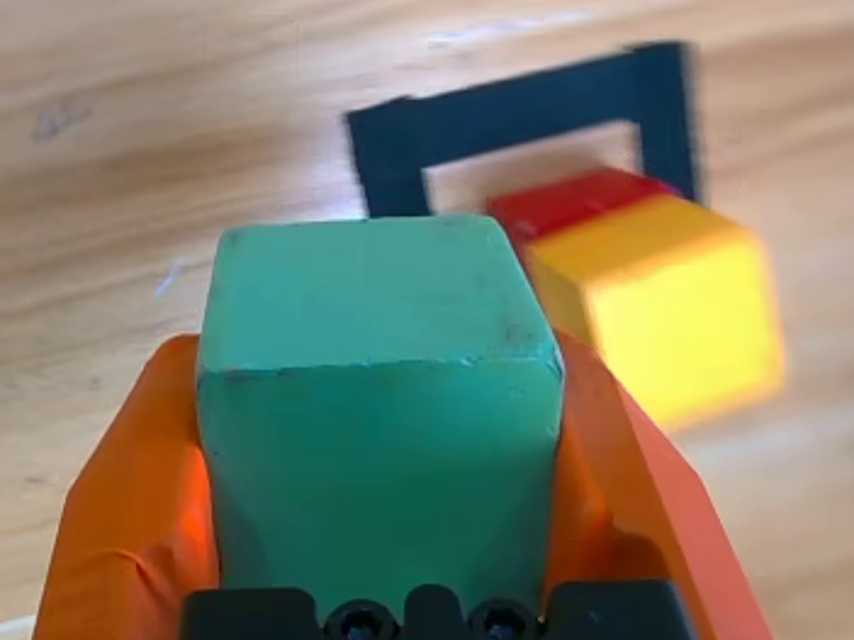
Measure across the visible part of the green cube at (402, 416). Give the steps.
True span ≈ 4.1 cm
Edge pixels: (200, 421), (563, 413)
Span in the image = √((563 - 200)² + (421 - 413)²) = 363 px
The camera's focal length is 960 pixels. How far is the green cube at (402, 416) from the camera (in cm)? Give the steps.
Depth = focal length × true span / span in the image = 960 × 4.1 / 363 = 10.8 cm
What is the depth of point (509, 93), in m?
0.27
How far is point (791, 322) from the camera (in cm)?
30.3
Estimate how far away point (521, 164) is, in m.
0.28
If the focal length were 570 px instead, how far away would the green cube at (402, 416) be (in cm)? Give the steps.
Depth = focal length × true span / span in the image = 570 × 4.1 / 363 = 6.4 cm
